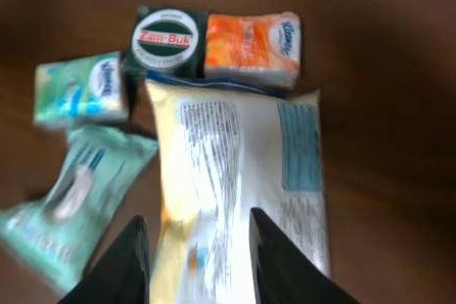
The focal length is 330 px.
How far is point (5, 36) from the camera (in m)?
0.330
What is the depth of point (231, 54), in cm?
25.8
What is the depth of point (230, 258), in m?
0.197
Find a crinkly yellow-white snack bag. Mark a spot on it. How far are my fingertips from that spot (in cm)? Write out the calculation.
Where the fingertips would meet: at (188, 242), depth ≈ 9.5 cm
Crinkly yellow-white snack bag: at (238, 163), depth ≈ 20.4 cm
Forward = object depth − fingertip depth = 20.4 − 9.5 = 10.9 cm
Right of the fingertips ≈ 3.1 cm
Down from the fingertips ≈ -0.9 cm
Total distance = √(forward² + right² + down²) = √(10.9² + 3.1² + (-0.9)²) = 11.4 cm
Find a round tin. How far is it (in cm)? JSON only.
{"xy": [167, 40], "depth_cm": 27.5}
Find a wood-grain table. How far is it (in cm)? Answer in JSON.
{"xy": [438, 143], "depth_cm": 24.5}
